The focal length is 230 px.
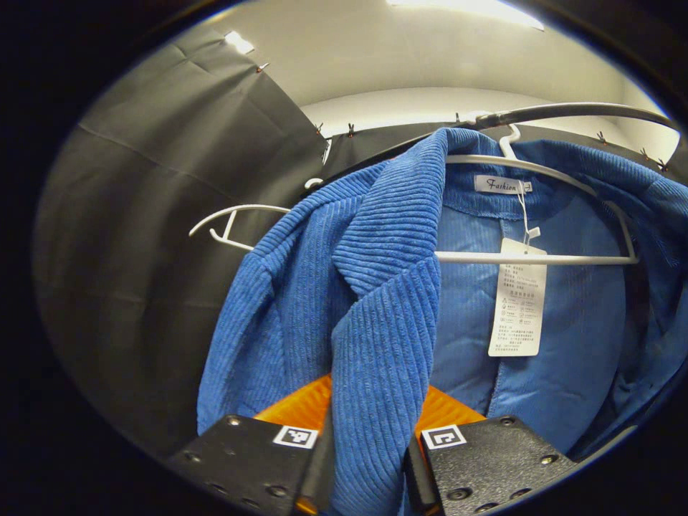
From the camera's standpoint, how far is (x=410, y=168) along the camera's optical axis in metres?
0.120

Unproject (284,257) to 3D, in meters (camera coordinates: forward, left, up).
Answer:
(0.142, 0.038, 0.000)

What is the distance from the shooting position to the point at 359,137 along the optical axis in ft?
3.261

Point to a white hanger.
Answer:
(545, 259)

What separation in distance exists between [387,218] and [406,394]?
9.5cm

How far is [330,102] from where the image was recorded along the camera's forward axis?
1943mm

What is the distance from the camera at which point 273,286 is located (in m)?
0.138

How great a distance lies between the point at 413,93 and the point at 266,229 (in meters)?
2.007

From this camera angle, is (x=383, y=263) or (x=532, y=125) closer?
(x=383, y=263)

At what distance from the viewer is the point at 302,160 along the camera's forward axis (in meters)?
0.911

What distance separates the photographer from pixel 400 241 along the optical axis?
0.103 meters

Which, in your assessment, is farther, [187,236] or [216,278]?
[216,278]

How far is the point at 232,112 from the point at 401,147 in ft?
2.143

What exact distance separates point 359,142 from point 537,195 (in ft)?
3.350

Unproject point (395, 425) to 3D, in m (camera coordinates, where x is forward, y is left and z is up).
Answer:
(0.068, -0.018, -0.078)

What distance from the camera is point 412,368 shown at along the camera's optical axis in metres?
0.081

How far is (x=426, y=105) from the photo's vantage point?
4.732 feet

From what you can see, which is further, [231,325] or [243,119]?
[243,119]
